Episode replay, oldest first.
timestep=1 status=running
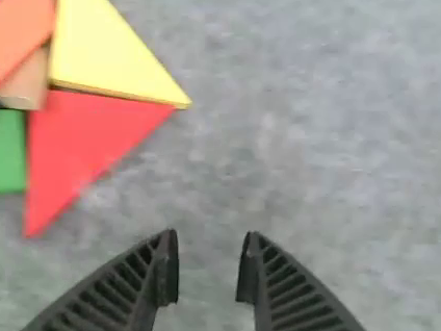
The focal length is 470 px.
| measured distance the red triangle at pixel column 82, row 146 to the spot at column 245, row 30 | 0.118m. |
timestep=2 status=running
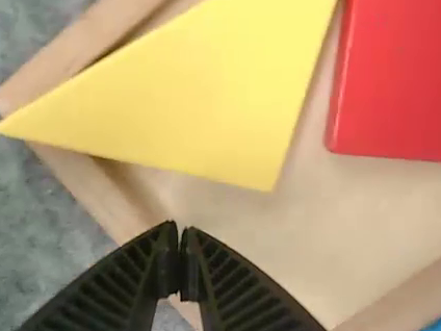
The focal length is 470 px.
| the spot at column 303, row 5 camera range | 0.116m. |
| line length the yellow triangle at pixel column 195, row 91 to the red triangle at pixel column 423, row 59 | 0.059m. |
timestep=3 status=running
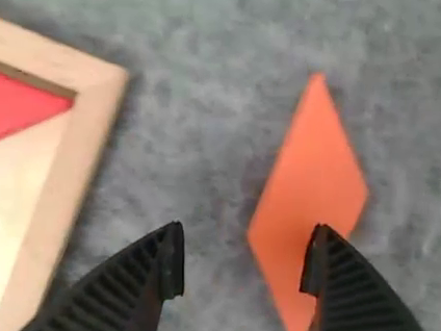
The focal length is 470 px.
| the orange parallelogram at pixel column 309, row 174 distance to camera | 0.133m. |
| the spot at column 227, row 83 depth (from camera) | 0.131m. |
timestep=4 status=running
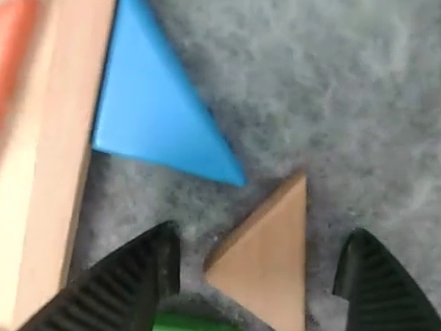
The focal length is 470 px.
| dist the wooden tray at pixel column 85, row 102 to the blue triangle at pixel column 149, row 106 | 0.014m. |
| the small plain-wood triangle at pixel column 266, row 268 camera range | 0.110m. |
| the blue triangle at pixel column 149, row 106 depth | 0.098m. |
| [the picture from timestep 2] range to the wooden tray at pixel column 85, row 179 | 0.125m. |
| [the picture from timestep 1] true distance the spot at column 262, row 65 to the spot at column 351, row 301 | 0.140m. |
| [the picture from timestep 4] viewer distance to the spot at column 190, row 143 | 0.102m. |
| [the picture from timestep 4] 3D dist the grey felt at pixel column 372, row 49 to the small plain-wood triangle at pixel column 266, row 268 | 0.055m. |
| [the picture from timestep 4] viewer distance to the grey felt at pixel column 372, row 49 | 0.102m. |
